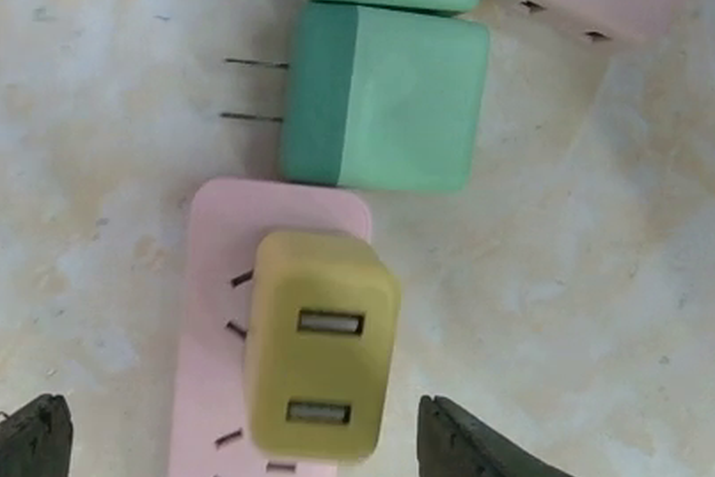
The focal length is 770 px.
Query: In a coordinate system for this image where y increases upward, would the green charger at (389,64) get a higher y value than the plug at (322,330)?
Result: Yes.
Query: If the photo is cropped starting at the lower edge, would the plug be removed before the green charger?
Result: Yes.
